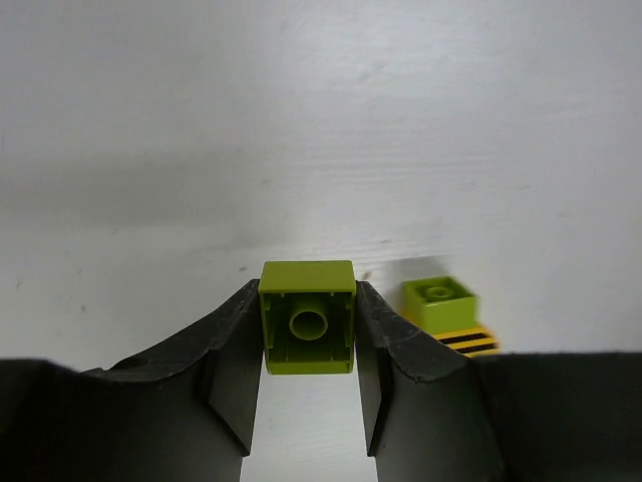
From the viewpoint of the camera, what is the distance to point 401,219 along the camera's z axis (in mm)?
222

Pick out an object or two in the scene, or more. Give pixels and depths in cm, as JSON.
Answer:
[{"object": "lime plastic brick", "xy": [308, 295], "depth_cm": 13.4}]

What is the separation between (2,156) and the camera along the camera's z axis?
17.6 cm

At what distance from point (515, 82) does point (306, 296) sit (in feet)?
0.55

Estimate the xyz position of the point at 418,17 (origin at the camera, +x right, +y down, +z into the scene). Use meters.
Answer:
(0.046, -0.112, 0.190)

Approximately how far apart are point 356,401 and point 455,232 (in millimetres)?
125

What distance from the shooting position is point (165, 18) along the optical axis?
0.563 ft

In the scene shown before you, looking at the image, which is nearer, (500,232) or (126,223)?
(126,223)

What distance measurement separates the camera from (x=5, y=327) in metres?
0.20

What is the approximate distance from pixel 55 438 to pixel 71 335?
0.20 m

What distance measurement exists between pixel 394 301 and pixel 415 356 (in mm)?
164

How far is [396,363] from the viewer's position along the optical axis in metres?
0.07

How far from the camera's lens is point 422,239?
22.8cm

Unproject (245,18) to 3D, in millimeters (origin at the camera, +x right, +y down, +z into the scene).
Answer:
(-36, -104, 177)

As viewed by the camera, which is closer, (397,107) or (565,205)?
(397,107)

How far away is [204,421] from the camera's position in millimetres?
73

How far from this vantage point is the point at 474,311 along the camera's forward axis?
8.39 inches

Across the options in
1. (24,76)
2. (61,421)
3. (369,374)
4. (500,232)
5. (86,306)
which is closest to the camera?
(61,421)
